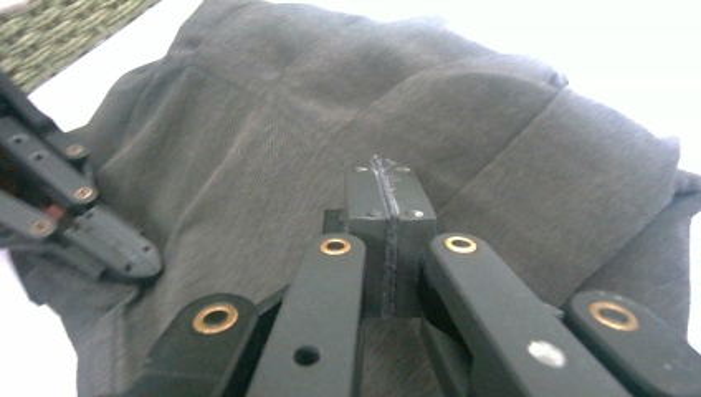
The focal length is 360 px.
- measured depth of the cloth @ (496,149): 129 millimeters.
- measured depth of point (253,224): 149 millimeters.
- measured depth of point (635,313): 58 millimeters.
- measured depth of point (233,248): 148 millimeters.
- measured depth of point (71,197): 154 millimeters.
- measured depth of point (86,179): 164 millimeters.
